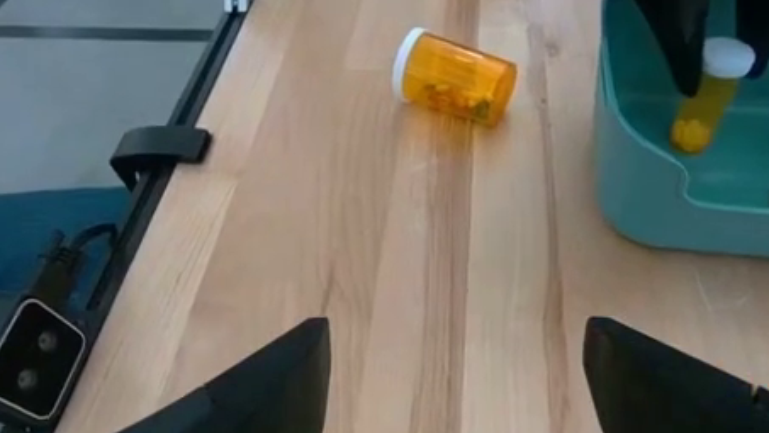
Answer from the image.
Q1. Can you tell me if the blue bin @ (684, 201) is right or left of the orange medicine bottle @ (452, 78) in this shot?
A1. Right

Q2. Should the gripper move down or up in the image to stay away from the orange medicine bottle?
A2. Down

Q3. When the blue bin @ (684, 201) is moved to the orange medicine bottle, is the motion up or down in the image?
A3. Up

